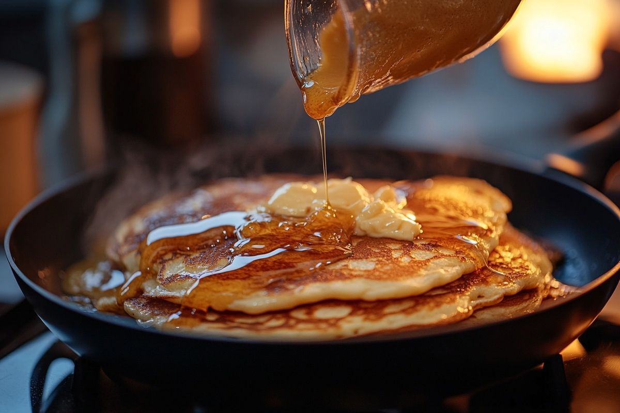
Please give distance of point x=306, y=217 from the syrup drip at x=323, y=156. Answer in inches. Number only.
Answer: 1.2
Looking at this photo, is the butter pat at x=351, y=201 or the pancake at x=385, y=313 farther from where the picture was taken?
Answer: butter pat
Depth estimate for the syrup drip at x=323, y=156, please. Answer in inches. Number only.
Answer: 18.3
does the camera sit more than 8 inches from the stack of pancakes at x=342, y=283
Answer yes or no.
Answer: yes
